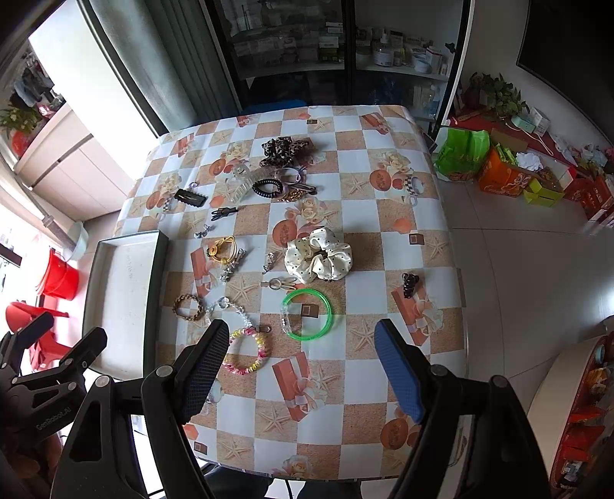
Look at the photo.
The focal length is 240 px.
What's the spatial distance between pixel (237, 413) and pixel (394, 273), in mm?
Approximately 321 millimeters.
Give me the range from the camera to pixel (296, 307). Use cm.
Its depth is about 34.5 centimeters.
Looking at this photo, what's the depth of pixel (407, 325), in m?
0.310 meters or so.
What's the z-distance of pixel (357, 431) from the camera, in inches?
Close to 10.4 inches.
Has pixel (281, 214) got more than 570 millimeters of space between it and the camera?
no
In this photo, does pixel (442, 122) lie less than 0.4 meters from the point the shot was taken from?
no
